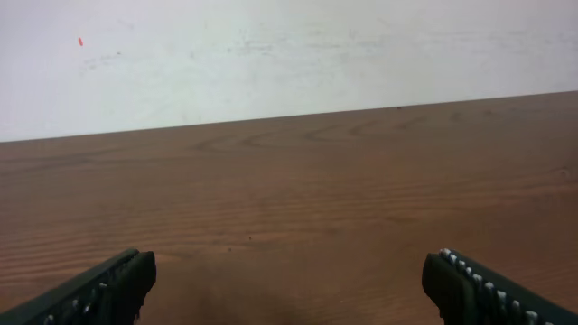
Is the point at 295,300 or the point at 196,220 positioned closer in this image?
the point at 295,300

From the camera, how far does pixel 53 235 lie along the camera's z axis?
0.34m

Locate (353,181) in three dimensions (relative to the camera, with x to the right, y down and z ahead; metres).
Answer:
(0.091, 0.026, 0.429)

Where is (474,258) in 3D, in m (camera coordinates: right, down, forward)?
(0.195, 0.102, 0.309)

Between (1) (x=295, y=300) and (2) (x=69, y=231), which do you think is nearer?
(1) (x=295, y=300)

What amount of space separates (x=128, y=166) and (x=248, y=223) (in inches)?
9.54

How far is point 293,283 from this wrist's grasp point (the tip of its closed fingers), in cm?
20.7

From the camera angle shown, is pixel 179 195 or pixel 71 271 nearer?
pixel 71 271

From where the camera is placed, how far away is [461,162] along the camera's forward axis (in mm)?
474

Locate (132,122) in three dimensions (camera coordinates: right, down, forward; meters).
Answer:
(-0.309, -0.079, 0.568)

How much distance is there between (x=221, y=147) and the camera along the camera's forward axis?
514 mm

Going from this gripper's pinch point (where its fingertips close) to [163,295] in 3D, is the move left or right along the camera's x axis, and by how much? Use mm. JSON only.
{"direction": "left", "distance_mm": 119}

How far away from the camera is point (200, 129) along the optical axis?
574 mm

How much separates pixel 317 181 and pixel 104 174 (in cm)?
32.3

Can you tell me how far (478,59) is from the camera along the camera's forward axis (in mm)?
663

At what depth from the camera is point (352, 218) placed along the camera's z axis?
0.36 m

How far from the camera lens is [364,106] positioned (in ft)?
2.16

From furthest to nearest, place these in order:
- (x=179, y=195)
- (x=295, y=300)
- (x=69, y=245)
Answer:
(x=179, y=195) > (x=69, y=245) > (x=295, y=300)

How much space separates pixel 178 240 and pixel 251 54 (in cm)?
37.1

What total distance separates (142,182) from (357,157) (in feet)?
1.10

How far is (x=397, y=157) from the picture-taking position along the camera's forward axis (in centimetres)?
48.8

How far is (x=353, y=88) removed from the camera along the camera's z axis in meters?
0.63

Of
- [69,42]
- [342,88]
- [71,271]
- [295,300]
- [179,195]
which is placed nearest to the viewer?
[295,300]

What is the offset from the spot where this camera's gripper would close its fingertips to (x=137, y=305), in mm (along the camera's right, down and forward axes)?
(-49, 13, 0)

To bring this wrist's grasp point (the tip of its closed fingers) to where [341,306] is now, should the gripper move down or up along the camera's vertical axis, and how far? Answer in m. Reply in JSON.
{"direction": "down", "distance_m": 0.096}

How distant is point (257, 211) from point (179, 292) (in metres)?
0.13

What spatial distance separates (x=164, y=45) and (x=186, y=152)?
0.638 feet
